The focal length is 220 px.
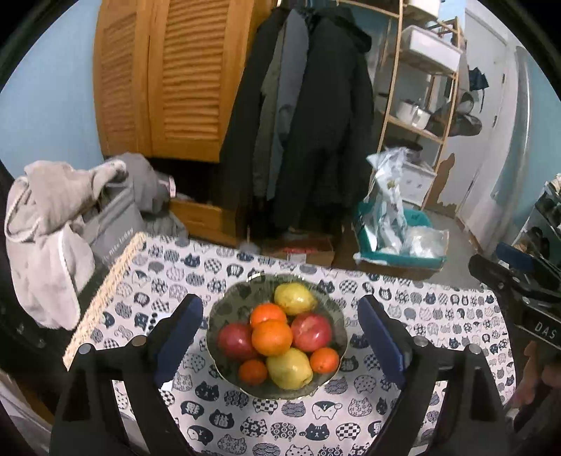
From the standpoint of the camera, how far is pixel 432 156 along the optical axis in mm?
929

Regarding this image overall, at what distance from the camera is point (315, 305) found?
0.38m

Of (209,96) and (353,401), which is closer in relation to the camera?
(353,401)

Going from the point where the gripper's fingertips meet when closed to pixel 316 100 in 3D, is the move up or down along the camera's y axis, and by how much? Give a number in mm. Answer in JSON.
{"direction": "up", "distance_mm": 390}

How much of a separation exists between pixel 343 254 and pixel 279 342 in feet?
1.83

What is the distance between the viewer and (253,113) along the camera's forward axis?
20.94 inches

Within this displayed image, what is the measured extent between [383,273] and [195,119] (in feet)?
2.71

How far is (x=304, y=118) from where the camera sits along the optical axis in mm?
499

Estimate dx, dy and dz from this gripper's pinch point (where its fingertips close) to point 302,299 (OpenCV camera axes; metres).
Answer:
(0.041, 0.075, 0.237)

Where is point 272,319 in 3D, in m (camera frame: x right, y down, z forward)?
(-0.010, 0.127, 0.315)

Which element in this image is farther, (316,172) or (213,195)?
(213,195)

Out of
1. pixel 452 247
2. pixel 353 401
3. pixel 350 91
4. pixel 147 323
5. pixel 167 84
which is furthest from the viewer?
pixel 452 247

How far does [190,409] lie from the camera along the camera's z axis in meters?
0.24

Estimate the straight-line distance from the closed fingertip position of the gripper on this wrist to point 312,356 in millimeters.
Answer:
235

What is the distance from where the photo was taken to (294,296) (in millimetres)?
369

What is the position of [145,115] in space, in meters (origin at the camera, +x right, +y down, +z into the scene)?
(-0.517, -0.470, 0.619)

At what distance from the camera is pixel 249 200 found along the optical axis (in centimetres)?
69.8

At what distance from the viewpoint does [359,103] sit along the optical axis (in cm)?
51.1

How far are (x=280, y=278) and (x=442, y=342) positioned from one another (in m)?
0.45

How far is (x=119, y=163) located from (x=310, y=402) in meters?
0.82

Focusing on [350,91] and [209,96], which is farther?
[209,96]

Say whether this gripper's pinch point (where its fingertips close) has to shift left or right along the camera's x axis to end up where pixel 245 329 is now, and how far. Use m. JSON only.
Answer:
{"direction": "left", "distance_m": 0.054}

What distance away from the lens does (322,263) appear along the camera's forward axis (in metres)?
0.85

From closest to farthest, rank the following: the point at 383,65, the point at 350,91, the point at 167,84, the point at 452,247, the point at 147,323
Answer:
the point at 147,323 < the point at 350,91 < the point at 167,84 < the point at 383,65 < the point at 452,247

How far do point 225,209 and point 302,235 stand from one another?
34.9 centimetres

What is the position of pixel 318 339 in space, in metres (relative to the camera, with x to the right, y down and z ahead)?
(0.065, 0.167, 0.320)

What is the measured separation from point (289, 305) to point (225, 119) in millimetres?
589
